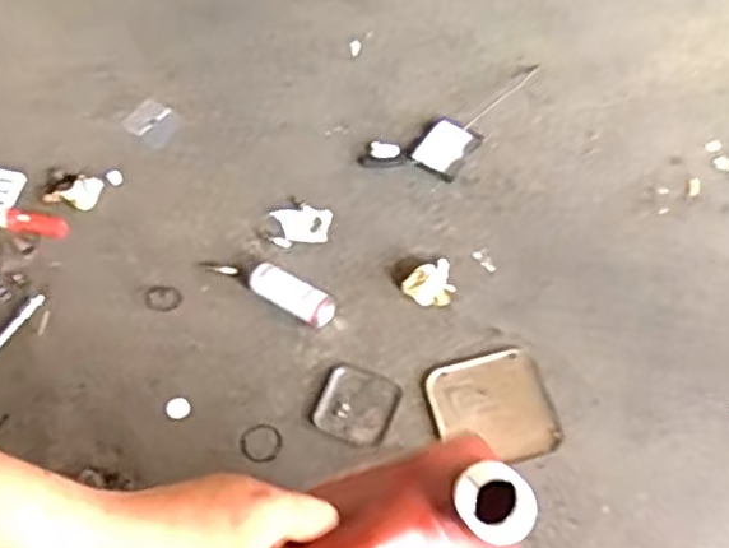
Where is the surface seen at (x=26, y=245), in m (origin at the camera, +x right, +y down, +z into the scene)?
(-0.684, -0.058, 1.746)

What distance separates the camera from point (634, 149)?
1779 mm

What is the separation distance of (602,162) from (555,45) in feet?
1.112

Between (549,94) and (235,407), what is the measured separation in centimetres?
97.5

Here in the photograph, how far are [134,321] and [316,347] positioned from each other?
0.364 metres

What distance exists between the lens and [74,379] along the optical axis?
1.599 metres

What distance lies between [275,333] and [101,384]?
0.336m

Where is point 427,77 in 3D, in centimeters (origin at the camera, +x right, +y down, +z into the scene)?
(14.6, -45.3, 190.9)

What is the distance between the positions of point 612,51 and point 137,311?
1207 mm

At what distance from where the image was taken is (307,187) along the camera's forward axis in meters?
1.795

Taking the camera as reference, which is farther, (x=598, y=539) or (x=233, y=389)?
(x=233, y=389)

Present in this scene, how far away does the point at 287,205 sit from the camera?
1760 millimetres

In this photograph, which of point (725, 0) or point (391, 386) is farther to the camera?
point (725, 0)

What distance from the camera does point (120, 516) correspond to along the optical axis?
419 mm

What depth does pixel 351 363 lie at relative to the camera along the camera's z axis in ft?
5.145

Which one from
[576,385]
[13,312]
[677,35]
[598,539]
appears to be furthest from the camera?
[677,35]

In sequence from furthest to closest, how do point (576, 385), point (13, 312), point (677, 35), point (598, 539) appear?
point (677, 35), point (13, 312), point (576, 385), point (598, 539)

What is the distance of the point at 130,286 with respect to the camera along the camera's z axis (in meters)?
1.707

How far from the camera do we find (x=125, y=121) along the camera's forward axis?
6.255ft

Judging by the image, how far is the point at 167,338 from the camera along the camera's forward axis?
5.364 feet

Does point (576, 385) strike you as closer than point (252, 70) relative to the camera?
Yes

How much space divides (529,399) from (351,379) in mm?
333

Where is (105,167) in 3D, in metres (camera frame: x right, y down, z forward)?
(-0.556, -0.229, 1.839)
